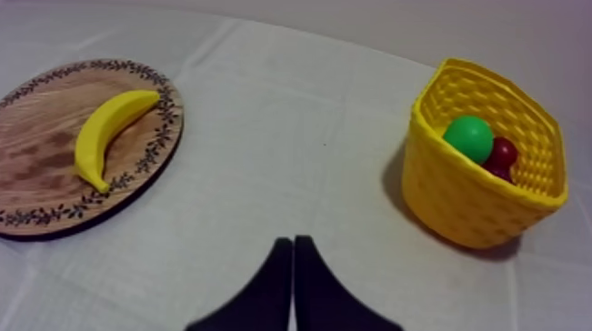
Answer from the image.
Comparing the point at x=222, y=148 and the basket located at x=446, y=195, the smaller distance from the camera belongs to the basket located at x=446, y=195.
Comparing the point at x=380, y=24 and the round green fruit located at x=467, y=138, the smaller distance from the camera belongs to the round green fruit located at x=467, y=138.
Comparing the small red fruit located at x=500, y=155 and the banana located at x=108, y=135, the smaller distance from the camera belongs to the banana.
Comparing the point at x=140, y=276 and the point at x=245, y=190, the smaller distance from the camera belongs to the point at x=140, y=276.
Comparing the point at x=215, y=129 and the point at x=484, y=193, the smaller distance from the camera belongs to the point at x=484, y=193.
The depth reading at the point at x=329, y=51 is 22.5 in.
